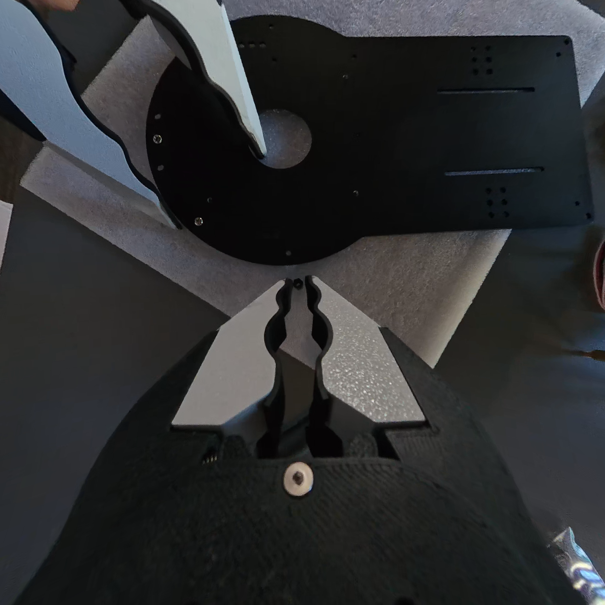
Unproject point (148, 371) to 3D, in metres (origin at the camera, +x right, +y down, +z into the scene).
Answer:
(-0.095, 0.043, 0.157)

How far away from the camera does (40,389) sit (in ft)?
0.506

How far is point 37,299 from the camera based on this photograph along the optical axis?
6.19 inches

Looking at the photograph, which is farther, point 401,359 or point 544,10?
point 544,10

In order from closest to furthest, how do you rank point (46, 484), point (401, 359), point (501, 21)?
1. point (401, 359)
2. point (46, 484)
3. point (501, 21)

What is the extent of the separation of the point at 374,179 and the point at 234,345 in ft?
0.451

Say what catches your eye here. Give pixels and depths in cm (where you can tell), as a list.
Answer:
- tiny nut (297, 283)
- black plate (376, 147): 16.2 cm

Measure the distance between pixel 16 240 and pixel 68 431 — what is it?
123 millimetres

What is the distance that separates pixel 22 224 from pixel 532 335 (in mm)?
335

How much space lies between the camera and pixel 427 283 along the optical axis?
0.536 feet

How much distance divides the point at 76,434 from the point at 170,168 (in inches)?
6.71

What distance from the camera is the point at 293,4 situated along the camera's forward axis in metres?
0.171

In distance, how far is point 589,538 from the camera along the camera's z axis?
15.9 centimetres

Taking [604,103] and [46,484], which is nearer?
[46,484]

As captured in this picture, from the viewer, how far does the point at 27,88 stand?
0.093 m

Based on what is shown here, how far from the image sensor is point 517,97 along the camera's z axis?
0.169m

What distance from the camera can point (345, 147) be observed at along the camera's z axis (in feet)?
0.529

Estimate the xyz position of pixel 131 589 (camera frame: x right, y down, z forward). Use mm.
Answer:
(-26, 43, 38)
